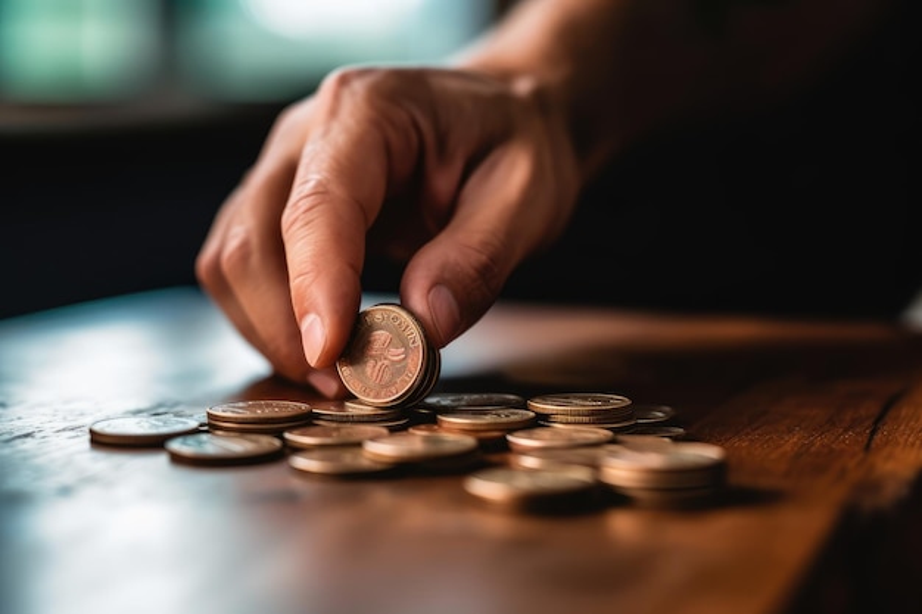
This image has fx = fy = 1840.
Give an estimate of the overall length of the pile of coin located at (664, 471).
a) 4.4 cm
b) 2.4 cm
b) 2.4 cm
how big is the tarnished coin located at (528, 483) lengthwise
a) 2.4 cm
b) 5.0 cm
a) 2.4 cm
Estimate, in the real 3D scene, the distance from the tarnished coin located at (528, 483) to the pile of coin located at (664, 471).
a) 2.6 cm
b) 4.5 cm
a) 2.6 cm
